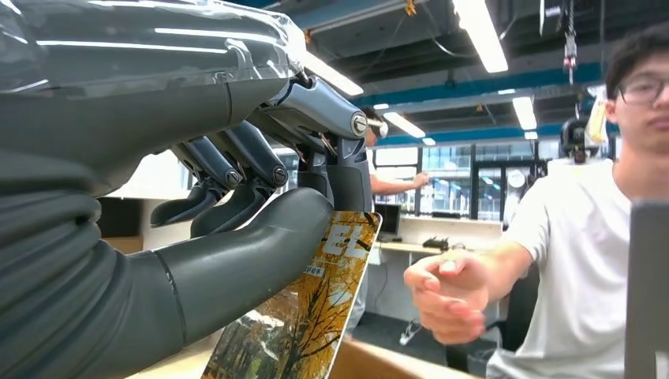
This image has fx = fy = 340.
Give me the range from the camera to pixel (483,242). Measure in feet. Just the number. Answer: 8.8
